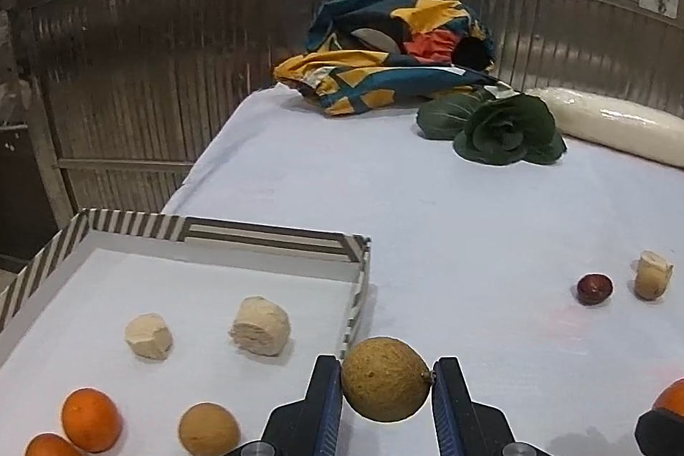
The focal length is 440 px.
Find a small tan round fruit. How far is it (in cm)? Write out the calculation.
Location: (383, 373)
Opposite edges: (353, 349), (415, 411)
Size in pixels = √((415 − 353)² + (411 − 349)²) = 88 px
Physical size ≈ 2.4 cm
Distance from the camera = focal length × physical size ÷ size in pixels = 440 × 2.4 ÷ 88 = 12.0 cm
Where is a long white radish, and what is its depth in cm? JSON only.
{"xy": [631, 127], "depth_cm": 49.1}
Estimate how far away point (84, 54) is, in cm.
70.5
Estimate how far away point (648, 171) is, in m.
0.487
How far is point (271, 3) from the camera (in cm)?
64.0
